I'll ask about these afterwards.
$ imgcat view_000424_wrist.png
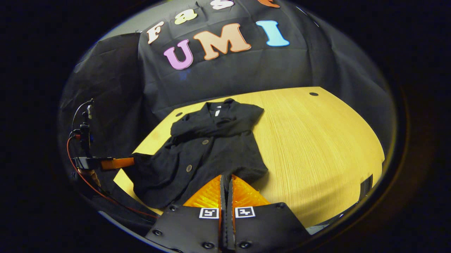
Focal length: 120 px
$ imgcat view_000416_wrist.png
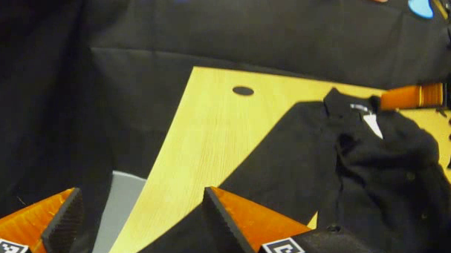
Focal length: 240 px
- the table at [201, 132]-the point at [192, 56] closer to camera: table at [201, 132]
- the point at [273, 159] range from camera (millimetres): 347
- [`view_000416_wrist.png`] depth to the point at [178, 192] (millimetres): 265
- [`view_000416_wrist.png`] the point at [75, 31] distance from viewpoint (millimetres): 536
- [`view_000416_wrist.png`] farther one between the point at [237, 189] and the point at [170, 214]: point at [237, 189]
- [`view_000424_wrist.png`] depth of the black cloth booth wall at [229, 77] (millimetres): 745
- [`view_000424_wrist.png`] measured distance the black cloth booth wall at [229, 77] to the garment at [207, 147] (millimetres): 674
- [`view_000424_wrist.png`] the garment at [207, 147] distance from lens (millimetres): 341
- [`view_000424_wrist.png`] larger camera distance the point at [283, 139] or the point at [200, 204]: point at [283, 139]
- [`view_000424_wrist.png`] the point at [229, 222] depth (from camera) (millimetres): 63
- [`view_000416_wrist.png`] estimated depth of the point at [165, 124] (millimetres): 968
